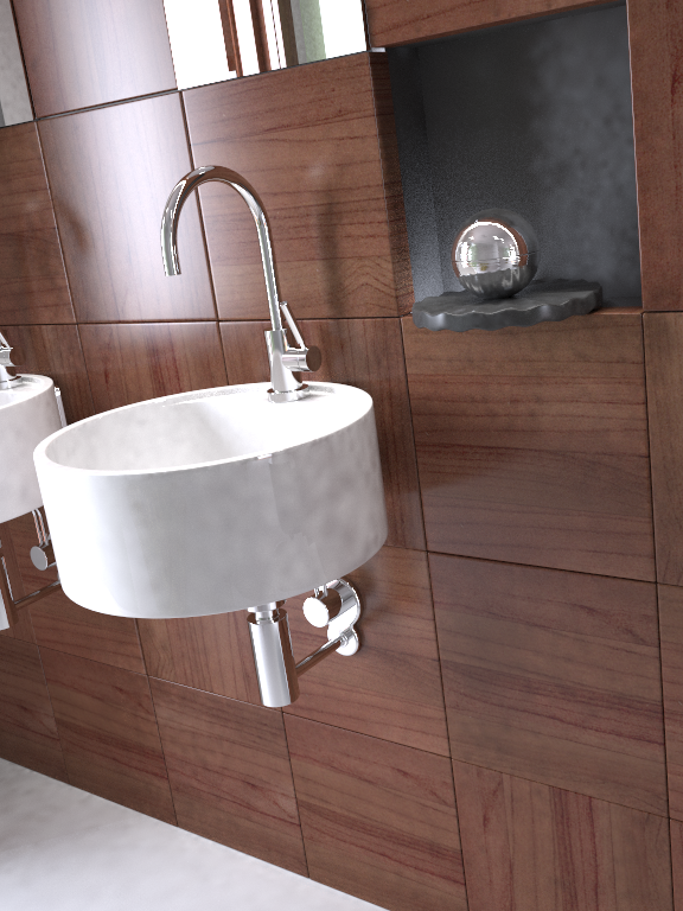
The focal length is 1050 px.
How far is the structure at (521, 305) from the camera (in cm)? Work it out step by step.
Opposite edges: (413, 318), (602, 294)
True span ≈ 22.3 cm
Span in the image = √((602 − 413)² + (318 − 294)²) = 191 px
Depth = focal length × true span / span in the image = 1050 × 22.3 / 191 = 122.6 cm
